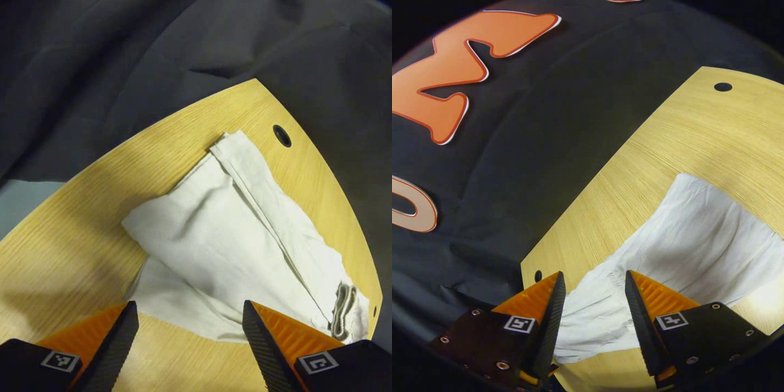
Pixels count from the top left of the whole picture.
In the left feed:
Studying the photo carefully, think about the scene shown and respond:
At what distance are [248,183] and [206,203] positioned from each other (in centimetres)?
7.1

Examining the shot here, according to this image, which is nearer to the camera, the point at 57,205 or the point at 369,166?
the point at 57,205

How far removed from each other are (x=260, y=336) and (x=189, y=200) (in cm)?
15.0

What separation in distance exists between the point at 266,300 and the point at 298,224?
0.158 metres

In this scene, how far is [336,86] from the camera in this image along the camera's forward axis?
352mm

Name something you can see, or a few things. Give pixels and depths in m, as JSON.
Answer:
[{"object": "wooden table", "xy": [47, 265], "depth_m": 0.121}]

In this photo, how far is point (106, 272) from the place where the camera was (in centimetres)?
14.5

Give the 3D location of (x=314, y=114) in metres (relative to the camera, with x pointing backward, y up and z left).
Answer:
(-0.450, 0.235, -0.294)

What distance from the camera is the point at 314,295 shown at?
28.2 centimetres

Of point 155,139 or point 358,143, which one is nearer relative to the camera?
point 155,139

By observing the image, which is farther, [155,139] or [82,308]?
[155,139]

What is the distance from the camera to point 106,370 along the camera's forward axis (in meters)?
0.058

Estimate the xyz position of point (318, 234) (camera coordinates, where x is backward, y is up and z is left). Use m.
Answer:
(-0.346, -0.075, -0.223)

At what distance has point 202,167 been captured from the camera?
0.773 feet

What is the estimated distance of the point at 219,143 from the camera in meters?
0.245

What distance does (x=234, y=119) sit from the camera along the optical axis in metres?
0.326

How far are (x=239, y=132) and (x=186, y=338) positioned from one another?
0.270 meters

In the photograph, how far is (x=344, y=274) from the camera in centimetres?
38.9
